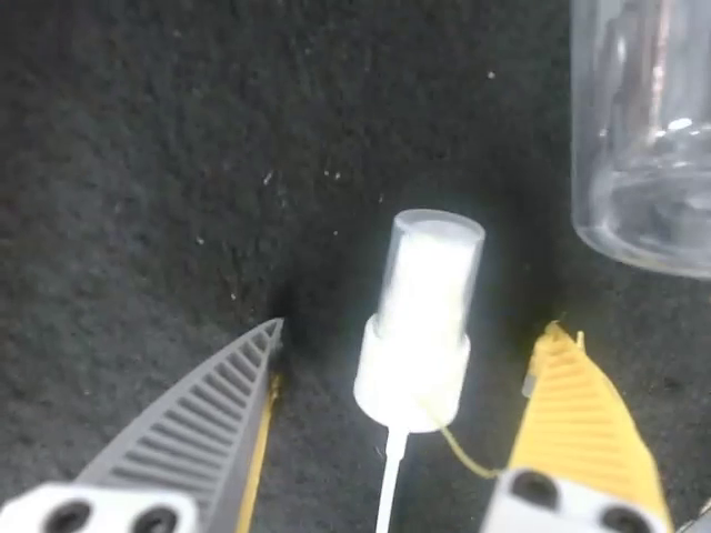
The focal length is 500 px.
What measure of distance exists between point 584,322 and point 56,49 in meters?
0.132

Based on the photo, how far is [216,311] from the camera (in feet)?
0.407

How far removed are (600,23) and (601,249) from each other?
0.048m

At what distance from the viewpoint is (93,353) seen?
0.129 metres

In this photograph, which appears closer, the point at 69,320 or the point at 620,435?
the point at 620,435

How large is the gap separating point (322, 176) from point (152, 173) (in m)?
0.037

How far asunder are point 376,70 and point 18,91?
74 mm

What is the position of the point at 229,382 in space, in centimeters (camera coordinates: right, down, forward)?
(-2.3, 2.5, 10.3)

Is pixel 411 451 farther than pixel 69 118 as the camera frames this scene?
Yes

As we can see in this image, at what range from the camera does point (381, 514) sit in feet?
0.489

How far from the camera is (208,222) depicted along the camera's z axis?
0.116m

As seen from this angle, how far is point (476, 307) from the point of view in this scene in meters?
0.123

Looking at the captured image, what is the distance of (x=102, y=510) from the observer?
7.0 centimetres

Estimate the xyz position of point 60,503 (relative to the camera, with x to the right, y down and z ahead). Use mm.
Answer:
(-39, 34, 70)

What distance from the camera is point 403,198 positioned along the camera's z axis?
0.370 feet

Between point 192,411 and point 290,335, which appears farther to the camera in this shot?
point 290,335

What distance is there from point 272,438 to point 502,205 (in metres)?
0.086

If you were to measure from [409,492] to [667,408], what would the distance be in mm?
73

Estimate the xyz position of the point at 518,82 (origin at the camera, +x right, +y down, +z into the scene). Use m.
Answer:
(0.036, -0.036, 0.104)

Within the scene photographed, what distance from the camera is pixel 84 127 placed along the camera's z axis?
10.8 centimetres

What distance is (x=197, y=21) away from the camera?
0.330 feet
